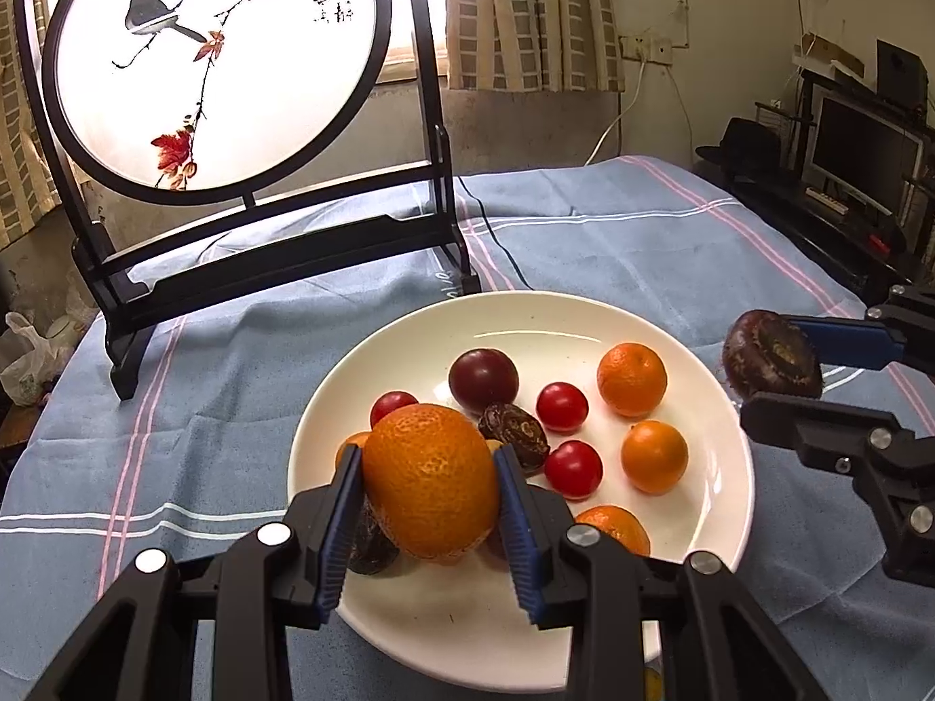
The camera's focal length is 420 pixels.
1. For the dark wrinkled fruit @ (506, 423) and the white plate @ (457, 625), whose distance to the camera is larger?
dark wrinkled fruit
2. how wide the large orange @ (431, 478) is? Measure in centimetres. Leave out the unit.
3.4
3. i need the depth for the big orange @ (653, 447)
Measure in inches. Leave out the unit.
7.3
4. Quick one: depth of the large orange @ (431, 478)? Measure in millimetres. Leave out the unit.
97
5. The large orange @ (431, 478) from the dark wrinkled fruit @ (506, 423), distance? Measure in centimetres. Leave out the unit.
12.0
